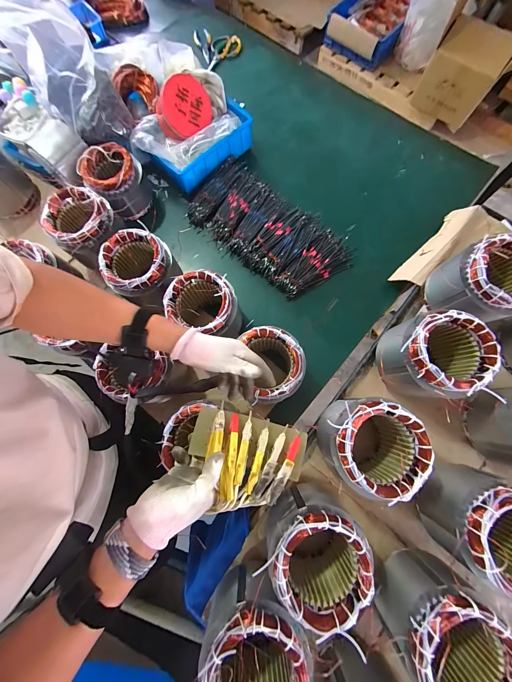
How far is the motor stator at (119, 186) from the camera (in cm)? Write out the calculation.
Opposite edges: (85, 150), (151, 208)
Real size ≈ 23.6 cm
Apparent size = √((151 - 85)² + (208 - 150)²) = 88 px
Focal length ≈ 260 px
Distance from the camera = focal length · real size / apparent size = 260 · 23.6 / 88 = 69.7 cm
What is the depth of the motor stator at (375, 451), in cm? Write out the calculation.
Opposite edges: (319, 449), (433, 450)
Real size ≈ 19.7 cm
Apparent size = √((433 - 319)² + (450 - 449)²) = 114 px
Distance from the camera = focal length · real size / apparent size = 260 · 19.7 / 114 = 44.9 cm
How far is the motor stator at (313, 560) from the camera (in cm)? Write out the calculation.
Opposite edges: (320, 490), (320, 637)
Real size ≈ 24.8 cm
Apparent size = 637 - 490 = 147 px
Distance from the camera = focal length · real size / apparent size = 260 · 24.8 / 147 = 43.9 cm
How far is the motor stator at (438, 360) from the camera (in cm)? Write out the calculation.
Opposite edges: (375, 355), (502, 355)
Real size ≈ 24.1 cm
Apparent size = 502 - 375 = 127 px
Distance from the camera = focal length · real size / apparent size = 260 · 24.1 / 127 = 49.3 cm
